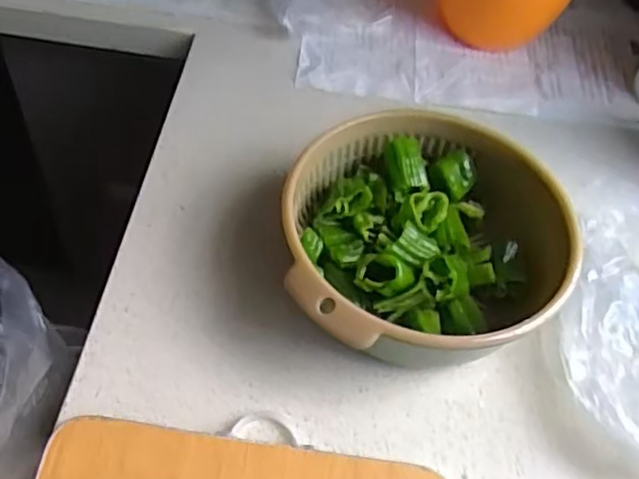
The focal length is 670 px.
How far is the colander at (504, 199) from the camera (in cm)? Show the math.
Opposite edges: (282, 233), (581, 233)
Real size ≈ 25.1 cm
Size in the image = 581 - 282 = 299 px
Distance from the camera = focal length × real size / size in the image = 670 × 25.1 / 299 = 56.2 cm
